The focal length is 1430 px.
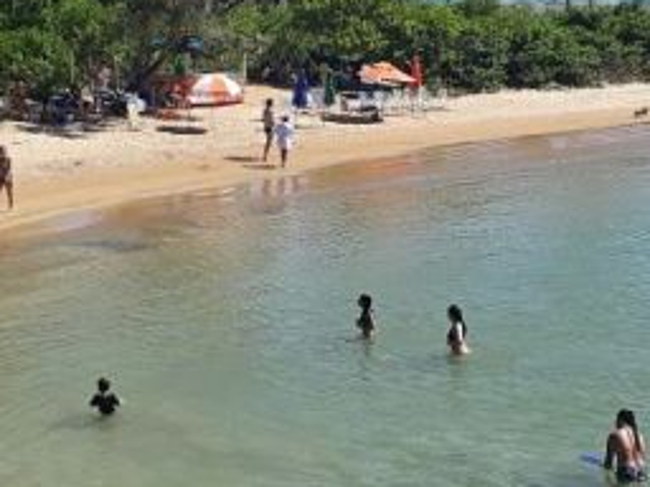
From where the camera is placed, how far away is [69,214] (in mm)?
31101

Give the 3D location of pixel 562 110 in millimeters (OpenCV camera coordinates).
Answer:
(8288, -4655, 49770)

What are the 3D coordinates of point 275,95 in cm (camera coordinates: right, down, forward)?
(-164, -493, 4740)

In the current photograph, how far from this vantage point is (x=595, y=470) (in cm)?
1561

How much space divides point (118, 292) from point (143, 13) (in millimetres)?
16979

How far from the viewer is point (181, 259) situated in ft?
89.3

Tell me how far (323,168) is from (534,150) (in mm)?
7701

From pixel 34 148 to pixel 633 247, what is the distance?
51.0 ft

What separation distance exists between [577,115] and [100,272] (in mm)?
26930

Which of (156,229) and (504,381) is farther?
(156,229)

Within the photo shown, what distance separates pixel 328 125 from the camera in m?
43.3

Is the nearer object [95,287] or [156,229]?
[95,287]

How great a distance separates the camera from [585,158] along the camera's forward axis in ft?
134

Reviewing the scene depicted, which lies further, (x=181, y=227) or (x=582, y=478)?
(x=181, y=227)

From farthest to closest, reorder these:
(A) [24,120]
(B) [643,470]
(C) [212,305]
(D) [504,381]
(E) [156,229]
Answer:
(A) [24,120] → (E) [156,229] → (C) [212,305] → (D) [504,381] → (B) [643,470]

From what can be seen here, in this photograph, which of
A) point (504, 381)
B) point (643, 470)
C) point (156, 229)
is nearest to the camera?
point (643, 470)

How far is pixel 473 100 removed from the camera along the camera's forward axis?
1933 inches

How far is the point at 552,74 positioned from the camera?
53.1m

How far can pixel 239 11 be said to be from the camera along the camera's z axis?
5057 cm

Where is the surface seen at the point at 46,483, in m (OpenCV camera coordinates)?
(-3.04, 2.62, 15.73)

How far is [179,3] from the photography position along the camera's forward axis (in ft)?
130

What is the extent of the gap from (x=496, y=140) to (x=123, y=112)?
1153 centimetres

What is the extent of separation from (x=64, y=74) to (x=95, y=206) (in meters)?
8.01
